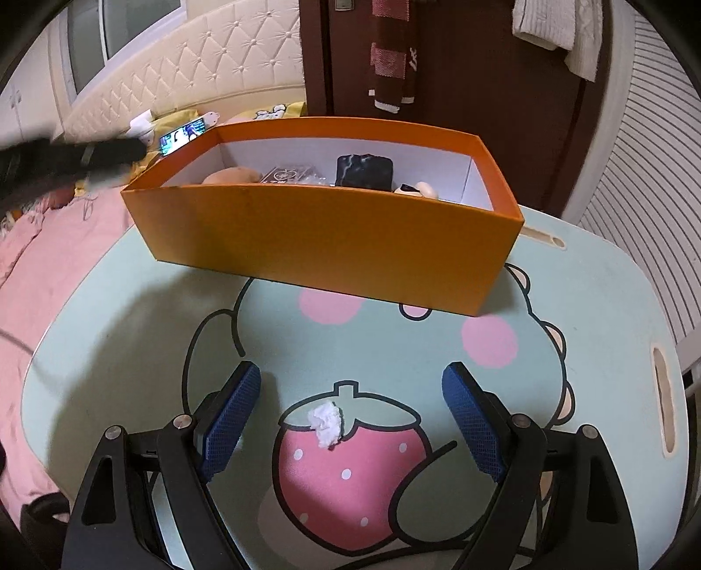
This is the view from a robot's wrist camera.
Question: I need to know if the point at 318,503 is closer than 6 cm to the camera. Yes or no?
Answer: no

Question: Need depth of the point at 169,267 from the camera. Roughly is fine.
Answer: 17 cm

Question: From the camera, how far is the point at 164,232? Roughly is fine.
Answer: 14 cm

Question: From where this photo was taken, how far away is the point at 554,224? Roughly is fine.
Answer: 19 cm

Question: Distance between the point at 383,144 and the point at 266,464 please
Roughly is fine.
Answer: 22 cm

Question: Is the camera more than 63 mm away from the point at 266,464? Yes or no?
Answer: yes

